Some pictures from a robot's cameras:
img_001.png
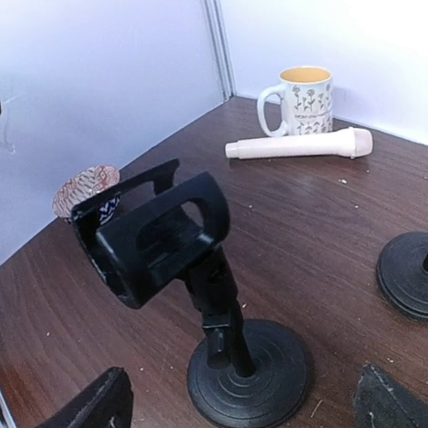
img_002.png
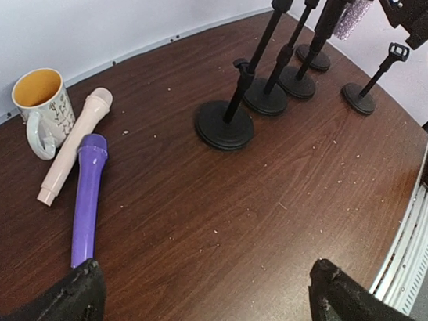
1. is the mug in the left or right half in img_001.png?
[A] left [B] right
[B] right
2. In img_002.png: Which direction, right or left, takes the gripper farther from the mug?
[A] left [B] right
[B] right
